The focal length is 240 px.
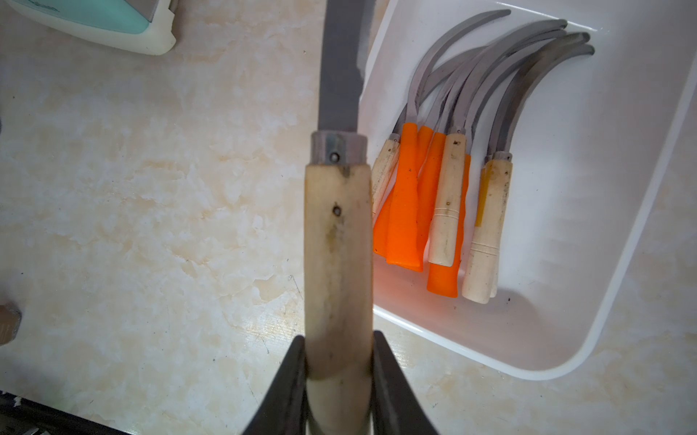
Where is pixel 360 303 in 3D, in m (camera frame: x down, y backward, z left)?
(0.026, -0.073, -0.006)

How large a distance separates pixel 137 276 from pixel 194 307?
0.093m

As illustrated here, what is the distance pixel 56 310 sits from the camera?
0.347m

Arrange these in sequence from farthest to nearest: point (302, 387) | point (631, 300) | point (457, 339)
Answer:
point (631, 300) > point (457, 339) > point (302, 387)

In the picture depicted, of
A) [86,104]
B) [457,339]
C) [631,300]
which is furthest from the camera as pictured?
[86,104]

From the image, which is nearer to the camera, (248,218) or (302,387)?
(302,387)

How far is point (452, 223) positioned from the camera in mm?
239

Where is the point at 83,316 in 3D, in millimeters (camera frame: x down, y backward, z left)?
(138, -340, 359)

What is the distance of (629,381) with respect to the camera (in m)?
0.248

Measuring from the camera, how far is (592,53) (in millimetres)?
263

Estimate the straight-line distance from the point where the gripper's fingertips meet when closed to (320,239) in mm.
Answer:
49

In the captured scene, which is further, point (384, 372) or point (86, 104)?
point (86, 104)

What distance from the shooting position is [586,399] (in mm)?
252

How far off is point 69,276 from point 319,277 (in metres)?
0.473

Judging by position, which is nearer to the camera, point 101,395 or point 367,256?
point 367,256

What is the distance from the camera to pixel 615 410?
0.815 ft

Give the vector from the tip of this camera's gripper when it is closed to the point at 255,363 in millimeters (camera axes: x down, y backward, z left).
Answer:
(126, -209, 107)

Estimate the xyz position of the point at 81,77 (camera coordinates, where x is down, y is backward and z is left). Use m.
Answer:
(-0.188, -0.366, 0.391)

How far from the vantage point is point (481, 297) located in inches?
9.01

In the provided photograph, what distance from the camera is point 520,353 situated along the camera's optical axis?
21.7 centimetres

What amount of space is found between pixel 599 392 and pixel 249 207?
429 mm

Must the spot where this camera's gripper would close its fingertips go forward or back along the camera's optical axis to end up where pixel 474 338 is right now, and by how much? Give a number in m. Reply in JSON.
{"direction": "forward", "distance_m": 0.131}

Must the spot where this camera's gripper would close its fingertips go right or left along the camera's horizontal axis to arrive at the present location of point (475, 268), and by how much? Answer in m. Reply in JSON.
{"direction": "right", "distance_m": 0.128}

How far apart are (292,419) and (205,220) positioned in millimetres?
319

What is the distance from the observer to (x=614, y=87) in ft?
0.820

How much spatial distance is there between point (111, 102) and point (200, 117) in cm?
14.8

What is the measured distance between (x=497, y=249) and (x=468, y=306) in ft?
0.243
